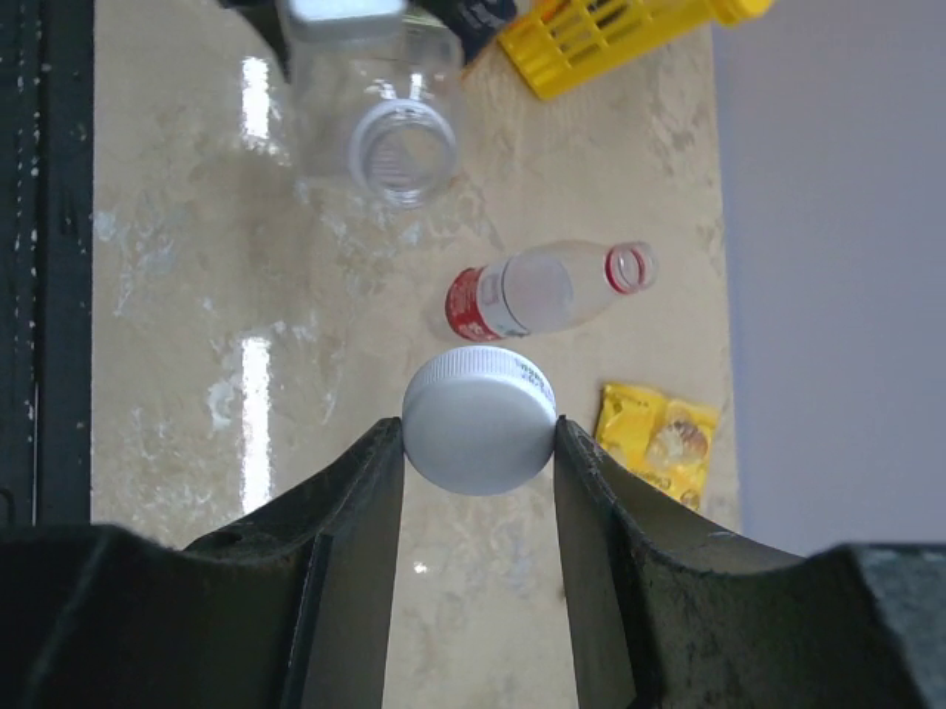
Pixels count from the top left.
- Can you tell me whether the white cap at (478, 405) or the bottle at (547, 288) is smaller in real life?
a) the bottle
b) the white cap
- b)
- Is the bottle at (547, 288) a place that the white cap at (478, 405) reaches by moving closer to the camera or farther from the camera?
a) farther
b) closer
- a)
- If the robot picked up the white cap at (478, 405) and carried it over to the bottle at (547, 288), would it move up or down in the image?
a) up
b) down
- a)
